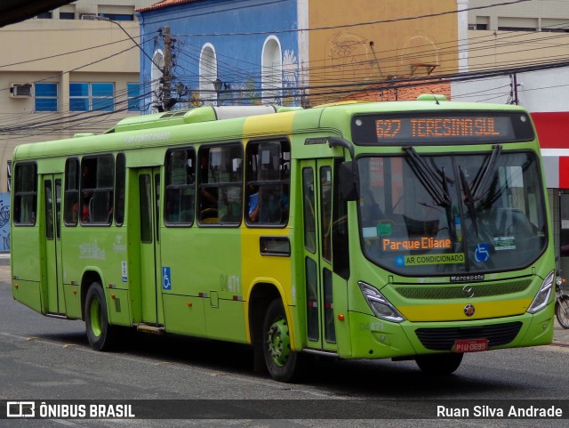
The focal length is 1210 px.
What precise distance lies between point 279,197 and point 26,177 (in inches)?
322

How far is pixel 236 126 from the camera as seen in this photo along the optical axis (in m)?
13.8

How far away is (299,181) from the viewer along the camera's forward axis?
12.5m

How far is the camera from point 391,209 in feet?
38.3

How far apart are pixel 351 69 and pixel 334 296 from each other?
92.6 feet

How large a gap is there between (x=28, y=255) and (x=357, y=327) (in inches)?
364

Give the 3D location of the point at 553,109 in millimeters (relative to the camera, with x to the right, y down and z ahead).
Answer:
(5845, -2261, 26297)

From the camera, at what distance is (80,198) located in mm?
17719

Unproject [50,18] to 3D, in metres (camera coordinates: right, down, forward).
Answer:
(-13.08, -10.92, 67.56)

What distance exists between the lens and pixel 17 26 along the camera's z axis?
5962cm

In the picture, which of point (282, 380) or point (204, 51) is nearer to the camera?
point (282, 380)

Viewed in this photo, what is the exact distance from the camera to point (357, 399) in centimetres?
1155

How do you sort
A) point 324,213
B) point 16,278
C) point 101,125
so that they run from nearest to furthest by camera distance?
point 324,213 → point 16,278 → point 101,125

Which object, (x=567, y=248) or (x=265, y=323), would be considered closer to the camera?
(x=265, y=323)

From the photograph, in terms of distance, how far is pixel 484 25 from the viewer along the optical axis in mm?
72125

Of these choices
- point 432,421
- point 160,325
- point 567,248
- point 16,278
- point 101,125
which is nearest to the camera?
point 432,421

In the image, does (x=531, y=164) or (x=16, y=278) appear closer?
(x=531, y=164)

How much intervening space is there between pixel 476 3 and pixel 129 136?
195ft

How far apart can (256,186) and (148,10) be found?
111ft

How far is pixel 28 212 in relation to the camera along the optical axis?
1959 centimetres

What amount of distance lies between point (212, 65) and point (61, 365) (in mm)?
28171

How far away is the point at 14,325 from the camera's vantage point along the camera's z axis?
70.6 feet

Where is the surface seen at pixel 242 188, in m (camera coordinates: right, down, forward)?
(-0.47, -0.29, 13.50)
